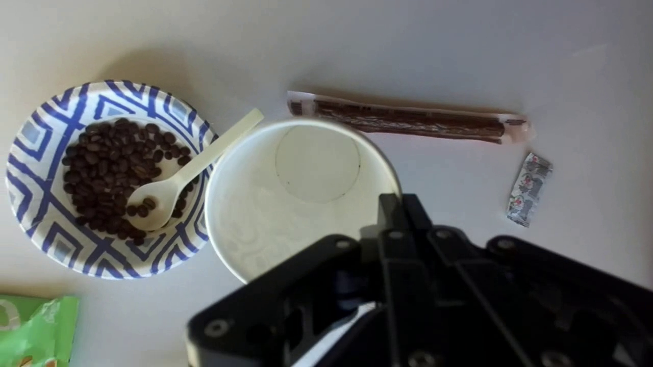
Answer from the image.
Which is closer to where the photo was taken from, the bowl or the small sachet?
The bowl
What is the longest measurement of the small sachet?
75 mm
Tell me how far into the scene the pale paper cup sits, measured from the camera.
228 mm
